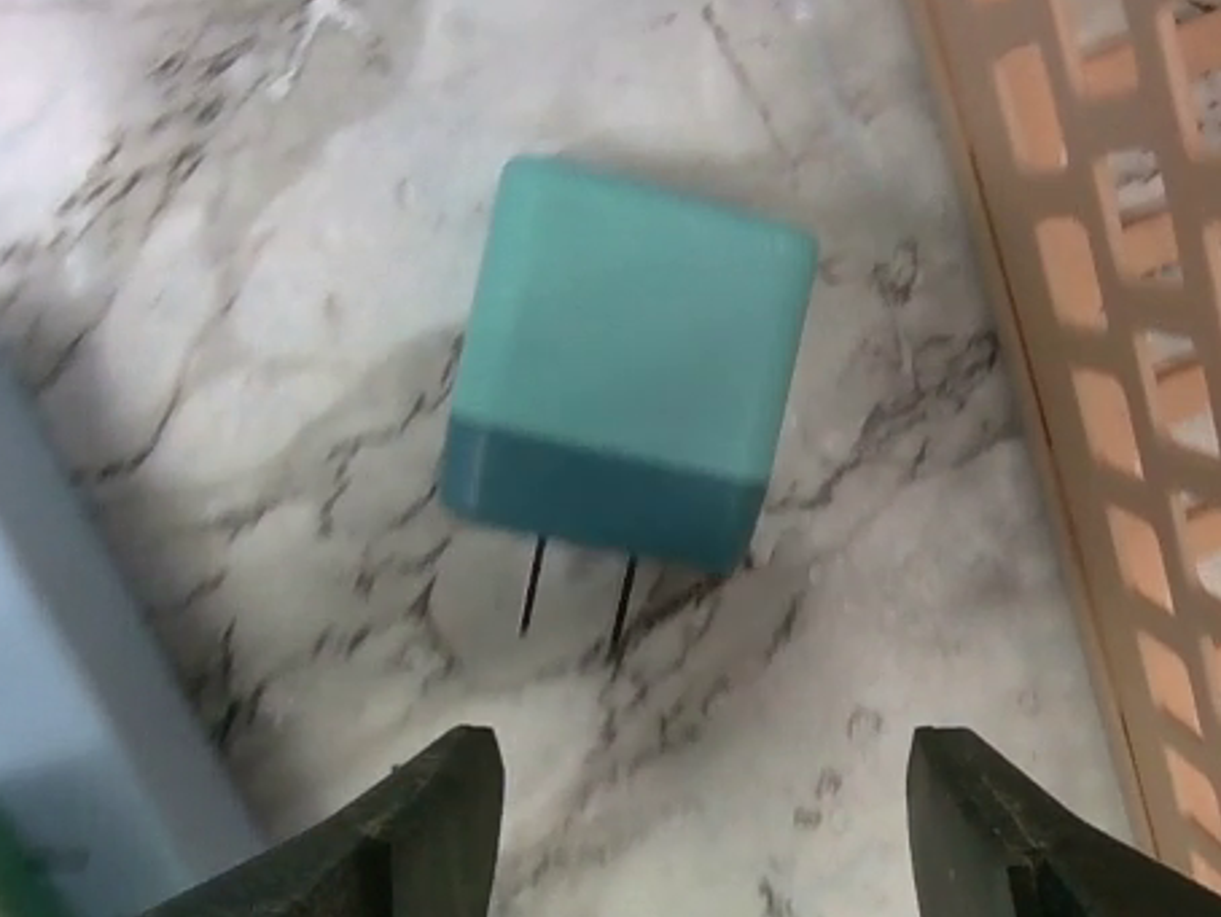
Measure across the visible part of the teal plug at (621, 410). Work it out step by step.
True size ≈ 4.0 cm
Opposite edges: (459, 373), (776, 446)
Apparent size = √((776 - 459)² + (446 - 373)²) = 325 px
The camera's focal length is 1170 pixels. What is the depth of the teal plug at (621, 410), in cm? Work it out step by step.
Distance from the camera = focal length × true size / apparent size = 1170 × 4.0 / 325 = 14.4 cm
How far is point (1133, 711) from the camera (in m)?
0.19
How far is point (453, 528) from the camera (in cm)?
17.2
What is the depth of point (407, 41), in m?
0.15
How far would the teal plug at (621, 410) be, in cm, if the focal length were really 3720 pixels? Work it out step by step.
Distance from the camera = focal length × true size / apparent size = 3720 × 4.0 / 325 = 45.8 cm
